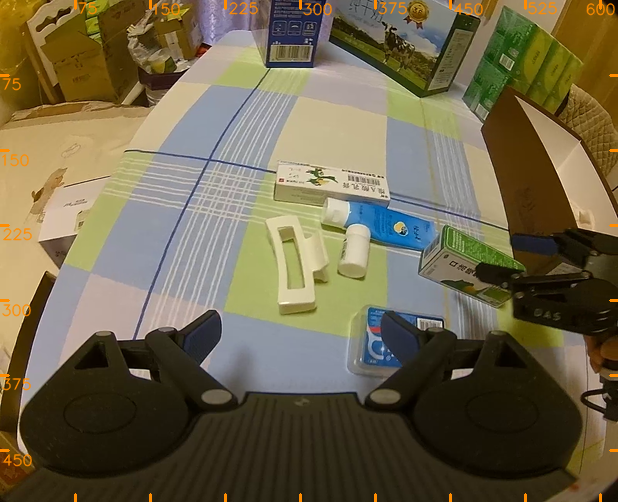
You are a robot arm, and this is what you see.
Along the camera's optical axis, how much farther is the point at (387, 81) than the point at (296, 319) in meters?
0.222

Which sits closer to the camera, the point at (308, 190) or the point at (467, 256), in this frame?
point at (467, 256)

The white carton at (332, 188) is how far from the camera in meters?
0.281

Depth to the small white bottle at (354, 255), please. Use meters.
0.250

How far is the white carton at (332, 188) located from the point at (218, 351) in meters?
0.185

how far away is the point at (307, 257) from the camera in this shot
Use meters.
0.236

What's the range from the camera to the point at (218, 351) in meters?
0.215

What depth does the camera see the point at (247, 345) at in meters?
0.221

